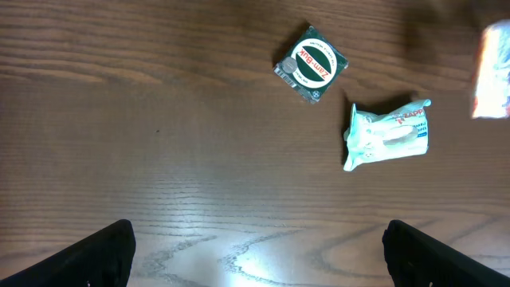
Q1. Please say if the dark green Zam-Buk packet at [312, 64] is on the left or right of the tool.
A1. For the dark green Zam-Buk packet at [312, 64], it's right.

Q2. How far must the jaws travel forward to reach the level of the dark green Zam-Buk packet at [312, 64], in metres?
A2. The dark green Zam-Buk packet at [312, 64]: 0.24 m.

